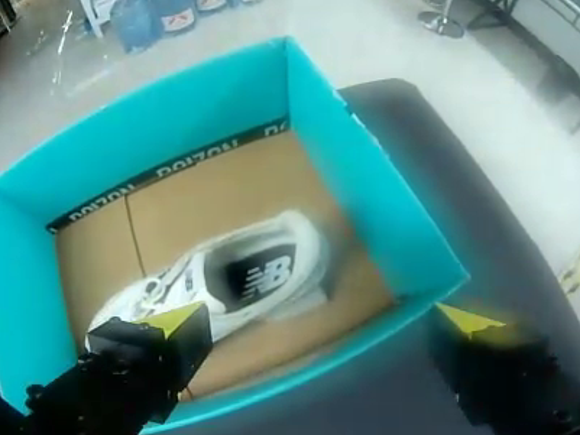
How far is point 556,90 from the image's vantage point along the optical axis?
1.403 metres

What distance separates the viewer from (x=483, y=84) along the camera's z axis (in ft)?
4.904

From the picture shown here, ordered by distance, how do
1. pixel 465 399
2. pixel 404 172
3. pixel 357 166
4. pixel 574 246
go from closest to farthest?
pixel 465 399 < pixel 357 166 < pixel 404 172 < pixel 574 246

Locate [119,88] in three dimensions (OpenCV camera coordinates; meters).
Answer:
(-1.094, -0.772, 1.577)

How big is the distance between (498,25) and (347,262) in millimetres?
2784

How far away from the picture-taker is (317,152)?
0.355 metres

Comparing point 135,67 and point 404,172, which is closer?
point 404,172

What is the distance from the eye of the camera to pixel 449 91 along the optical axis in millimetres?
1472

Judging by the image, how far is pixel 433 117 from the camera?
42.1 centimetres

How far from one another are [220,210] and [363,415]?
29.3 cm

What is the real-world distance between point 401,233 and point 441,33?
2173 mm

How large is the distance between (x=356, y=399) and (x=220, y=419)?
151 millimetres

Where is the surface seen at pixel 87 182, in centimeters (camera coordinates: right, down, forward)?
(-25.8, -3.8, 32.4)

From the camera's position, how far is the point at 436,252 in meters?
0.202

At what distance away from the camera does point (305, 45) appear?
1.632 m

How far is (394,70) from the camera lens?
5.056 ft

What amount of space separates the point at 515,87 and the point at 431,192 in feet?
6.257

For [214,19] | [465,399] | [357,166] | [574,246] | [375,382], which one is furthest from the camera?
[214,19]

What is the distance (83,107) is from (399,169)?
6.542ft

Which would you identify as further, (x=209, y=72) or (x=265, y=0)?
(x=265, y=0)

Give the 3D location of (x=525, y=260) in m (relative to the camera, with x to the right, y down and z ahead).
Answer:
(0.323, 0.067, 0.328)

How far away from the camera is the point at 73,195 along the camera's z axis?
1.075 feet

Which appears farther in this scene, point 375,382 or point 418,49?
point 418,49
